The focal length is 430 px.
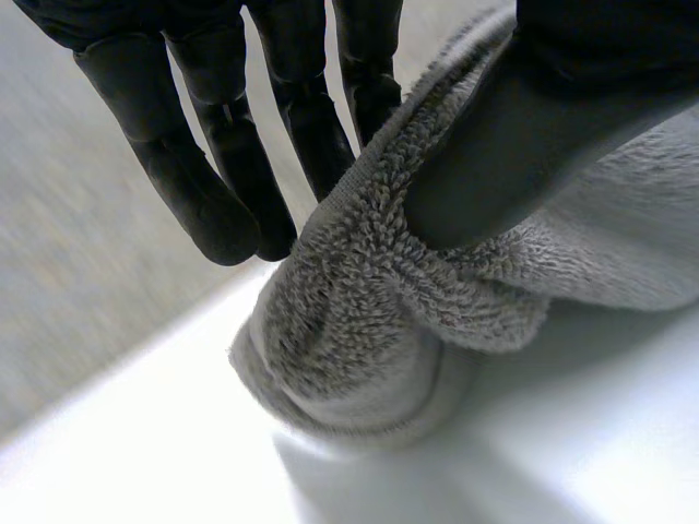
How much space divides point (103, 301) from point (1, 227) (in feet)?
0.475

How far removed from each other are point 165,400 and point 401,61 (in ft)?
2.009

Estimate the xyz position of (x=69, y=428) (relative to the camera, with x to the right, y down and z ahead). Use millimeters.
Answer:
(-327, 190, 494)

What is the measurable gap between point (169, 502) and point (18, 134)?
0.468m

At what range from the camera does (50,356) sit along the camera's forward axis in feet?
1.849

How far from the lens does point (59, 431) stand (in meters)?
0.496

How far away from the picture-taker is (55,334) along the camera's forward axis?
56.2 cm

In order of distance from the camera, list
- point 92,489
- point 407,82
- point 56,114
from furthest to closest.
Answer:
point 407,82, point 56,114, point 92,489

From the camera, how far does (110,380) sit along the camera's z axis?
1.809 feet

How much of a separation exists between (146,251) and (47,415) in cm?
24.5

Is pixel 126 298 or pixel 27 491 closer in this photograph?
pixel 27 491

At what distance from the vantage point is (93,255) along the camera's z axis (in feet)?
1.859

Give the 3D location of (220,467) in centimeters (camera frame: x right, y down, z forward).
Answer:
(-10.6, 16.4, 34.6)

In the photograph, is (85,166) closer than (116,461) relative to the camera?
No

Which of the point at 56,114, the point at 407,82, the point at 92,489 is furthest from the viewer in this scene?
the point at 407,82

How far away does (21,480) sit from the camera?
44.0 cm

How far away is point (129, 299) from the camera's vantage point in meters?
0.593

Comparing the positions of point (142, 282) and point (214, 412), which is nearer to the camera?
point (214, 412)

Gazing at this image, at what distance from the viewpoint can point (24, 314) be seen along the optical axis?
1.787ft

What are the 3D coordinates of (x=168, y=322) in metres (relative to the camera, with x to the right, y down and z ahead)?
(-0.262, 0.082, 0.617)

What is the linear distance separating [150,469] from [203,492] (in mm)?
73

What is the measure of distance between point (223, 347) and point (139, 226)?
0.227 meters

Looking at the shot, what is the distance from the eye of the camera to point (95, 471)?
39.9 cm
